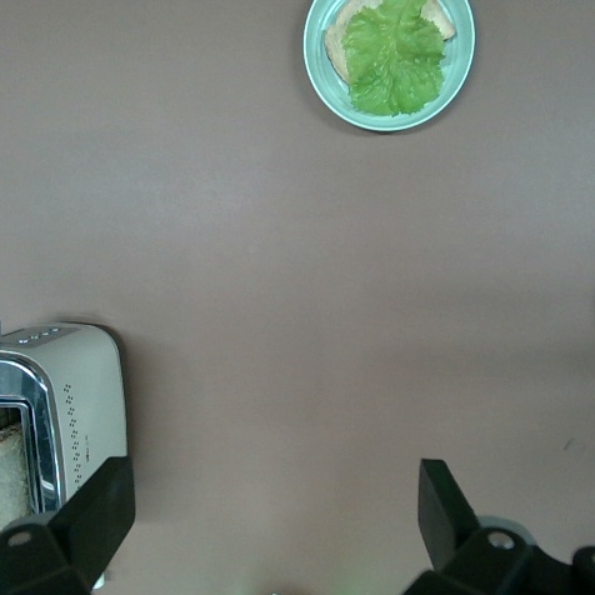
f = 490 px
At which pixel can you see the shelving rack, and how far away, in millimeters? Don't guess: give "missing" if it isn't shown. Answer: missing
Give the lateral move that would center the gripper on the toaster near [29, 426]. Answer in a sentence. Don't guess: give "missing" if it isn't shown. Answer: To line the gripper up with the toaster near [29, 426], it needs to move 273 mm to the left.
